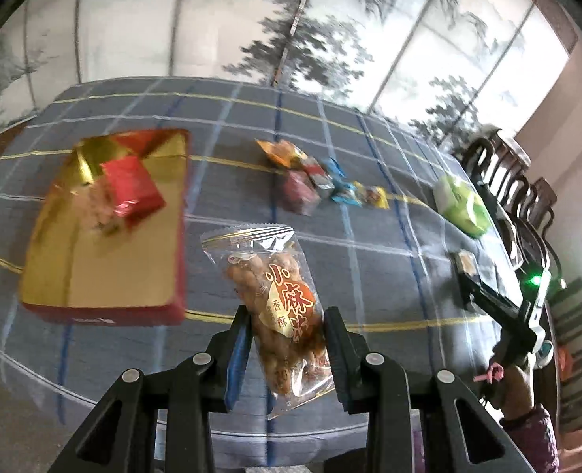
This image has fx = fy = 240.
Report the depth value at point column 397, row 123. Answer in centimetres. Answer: 112.4 centimetres
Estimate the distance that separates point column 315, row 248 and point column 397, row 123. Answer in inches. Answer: 46.4 inches
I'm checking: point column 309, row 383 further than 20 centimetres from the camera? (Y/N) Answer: N
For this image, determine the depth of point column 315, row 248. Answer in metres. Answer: 0.290 metres
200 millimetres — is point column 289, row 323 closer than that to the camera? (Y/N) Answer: Y
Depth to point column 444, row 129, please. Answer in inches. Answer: 43.0 inches
